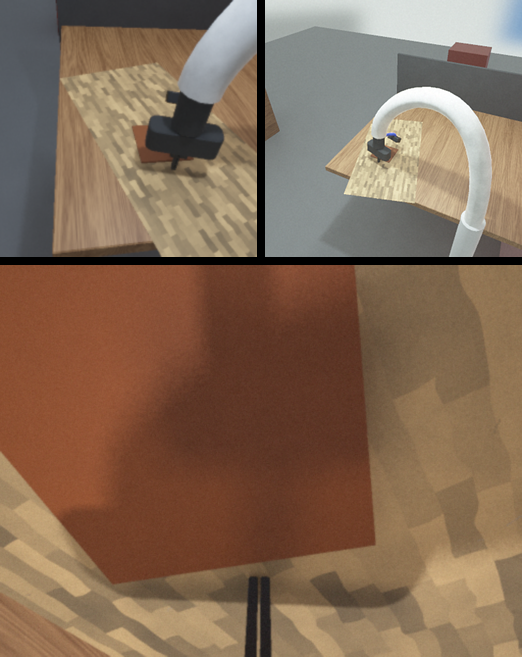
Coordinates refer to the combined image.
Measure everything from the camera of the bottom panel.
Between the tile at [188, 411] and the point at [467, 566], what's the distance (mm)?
118 mm
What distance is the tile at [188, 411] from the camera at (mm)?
73 mm
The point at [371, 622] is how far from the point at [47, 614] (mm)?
158 mm
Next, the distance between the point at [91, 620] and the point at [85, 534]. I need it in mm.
68 mm
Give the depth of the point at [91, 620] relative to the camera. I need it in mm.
136 mm
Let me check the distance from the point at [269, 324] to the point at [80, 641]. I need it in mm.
183 mm
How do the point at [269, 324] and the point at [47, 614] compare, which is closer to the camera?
the point at [269, 324]
